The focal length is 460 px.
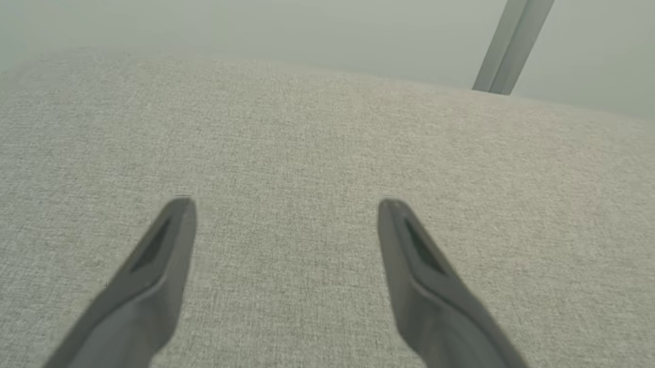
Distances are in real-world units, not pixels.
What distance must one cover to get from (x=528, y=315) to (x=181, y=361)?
166mm

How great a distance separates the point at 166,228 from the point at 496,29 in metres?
0.740

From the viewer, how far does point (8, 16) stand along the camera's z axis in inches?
25.76

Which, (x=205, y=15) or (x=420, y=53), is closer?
(x=205, y=15)

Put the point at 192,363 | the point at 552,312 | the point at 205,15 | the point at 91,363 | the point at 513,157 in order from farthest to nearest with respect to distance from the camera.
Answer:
the point at 205,15 > the point at 513,157 > the point at 552,312 > the point at 192,363 > the point at 91,363

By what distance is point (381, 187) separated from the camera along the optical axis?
0.290m

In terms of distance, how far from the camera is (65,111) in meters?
0.310

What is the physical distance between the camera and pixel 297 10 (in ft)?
2.253

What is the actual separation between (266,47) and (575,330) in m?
0.604

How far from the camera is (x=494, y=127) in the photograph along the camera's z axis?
0.392m

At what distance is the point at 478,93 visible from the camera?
1.524ft

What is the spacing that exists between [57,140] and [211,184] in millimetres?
113

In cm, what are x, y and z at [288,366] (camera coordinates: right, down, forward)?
(-1.6, 7.6, 18.8)

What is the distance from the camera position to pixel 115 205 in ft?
0.785

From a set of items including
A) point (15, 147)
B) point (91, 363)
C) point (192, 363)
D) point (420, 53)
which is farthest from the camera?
point (420, 53)

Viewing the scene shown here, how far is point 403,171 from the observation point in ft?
1.016

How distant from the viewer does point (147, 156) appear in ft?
0.909

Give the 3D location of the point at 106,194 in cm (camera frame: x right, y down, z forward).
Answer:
(-12.4, 0.6, 24.4)

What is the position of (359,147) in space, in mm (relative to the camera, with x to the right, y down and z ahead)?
(23, -26, 324)

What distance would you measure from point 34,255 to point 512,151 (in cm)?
32.4

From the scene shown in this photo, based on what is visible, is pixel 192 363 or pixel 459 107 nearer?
pixel 192 363

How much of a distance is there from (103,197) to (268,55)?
0.531 metres

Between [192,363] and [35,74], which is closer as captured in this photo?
[192,363]
